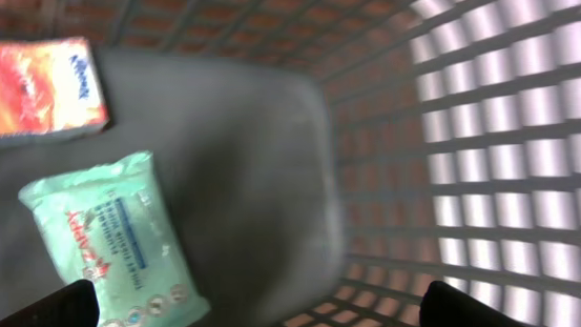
[request] Alignment to the red packet at (26, 90), two components please: lateral and vertical.
[reply] 12.9 centimetres left and 3.3 centimetres up should do it.
[request] How far do the fingertips need to slide left or right to match up with the pale green plastic packet at (97, 205)?
[reply] For the pale green plastic packet at (97, 205): 9.9 centimetres left.
[request] If the gripper moves 8.7 centimetres in the direction it points, is it still short of the pale green plastic packet at (97, 205), or not? Return a boolean.
[reply] True
